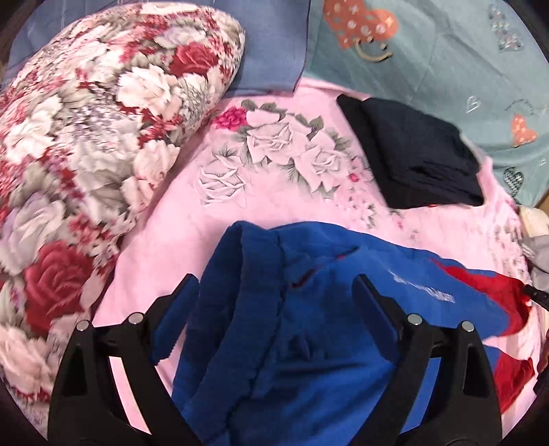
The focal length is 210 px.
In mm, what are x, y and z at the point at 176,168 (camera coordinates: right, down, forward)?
(-118, -60, 231)

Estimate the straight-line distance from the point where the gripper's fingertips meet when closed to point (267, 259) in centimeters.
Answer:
2.8

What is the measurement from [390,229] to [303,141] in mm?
164

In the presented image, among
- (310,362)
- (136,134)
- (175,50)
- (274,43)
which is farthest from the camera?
(274,43)

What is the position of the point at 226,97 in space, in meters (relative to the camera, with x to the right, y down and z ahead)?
(-0.084, -0.215, 0.326)

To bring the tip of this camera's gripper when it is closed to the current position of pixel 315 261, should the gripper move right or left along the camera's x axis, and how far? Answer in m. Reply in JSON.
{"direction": "right", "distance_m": 0.033}

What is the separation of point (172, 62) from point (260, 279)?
0.814ft

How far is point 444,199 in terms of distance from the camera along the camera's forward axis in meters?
0.245

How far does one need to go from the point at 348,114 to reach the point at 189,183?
287 mm

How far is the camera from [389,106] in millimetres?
276

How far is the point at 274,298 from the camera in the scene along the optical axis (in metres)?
0.141

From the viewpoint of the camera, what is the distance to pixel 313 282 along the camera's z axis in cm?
15.3

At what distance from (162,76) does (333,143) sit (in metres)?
0.242

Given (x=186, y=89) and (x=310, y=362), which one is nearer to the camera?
(x=310, y=362)

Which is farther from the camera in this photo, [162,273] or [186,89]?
[186,89]

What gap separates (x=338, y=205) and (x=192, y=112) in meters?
0.201

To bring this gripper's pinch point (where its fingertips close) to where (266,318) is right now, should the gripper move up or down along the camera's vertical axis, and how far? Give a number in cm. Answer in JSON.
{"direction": "down", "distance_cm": 3.3}

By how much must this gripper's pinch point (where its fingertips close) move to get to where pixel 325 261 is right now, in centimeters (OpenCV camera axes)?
(4.1, -0.1, 3.3)

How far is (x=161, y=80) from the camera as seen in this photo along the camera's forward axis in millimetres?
165

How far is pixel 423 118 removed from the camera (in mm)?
268

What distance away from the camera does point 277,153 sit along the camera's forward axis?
264 millimetres

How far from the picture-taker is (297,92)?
1.090ft

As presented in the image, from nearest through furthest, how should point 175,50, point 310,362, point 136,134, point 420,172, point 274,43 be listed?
point 310,362
point 136,134
point 175,50
point 420,172
point 274,43

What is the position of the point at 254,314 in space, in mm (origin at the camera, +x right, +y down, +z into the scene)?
(-14, 64, 132)

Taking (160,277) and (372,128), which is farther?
(372,128)

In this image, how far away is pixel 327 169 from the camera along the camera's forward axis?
0.258 m

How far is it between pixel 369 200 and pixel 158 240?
24.3 centimetres
